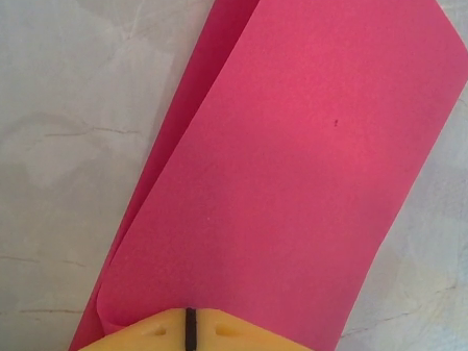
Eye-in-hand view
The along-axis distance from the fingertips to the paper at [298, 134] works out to 0.026 meters.
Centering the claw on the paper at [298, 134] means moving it 0.026 meters to the right and 0.038 meters up.
